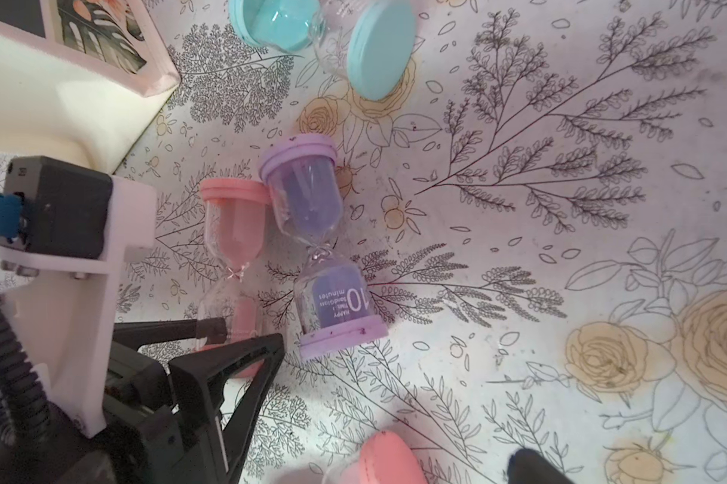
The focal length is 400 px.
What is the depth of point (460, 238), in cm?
19.4
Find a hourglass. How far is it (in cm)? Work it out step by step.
Location: (341, 322)
Opposite edges: (285, 141), (345, 348)
Apparent size = √((345 − 285)² + (348 − 141)²) = 216 px
True size ≈ 9.7 cm
Depth = focal length × true size ÷ apparent size = 400 × 9.7 ÷ 216 = 18.0 cm
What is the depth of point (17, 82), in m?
0.269
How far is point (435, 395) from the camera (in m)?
0.194
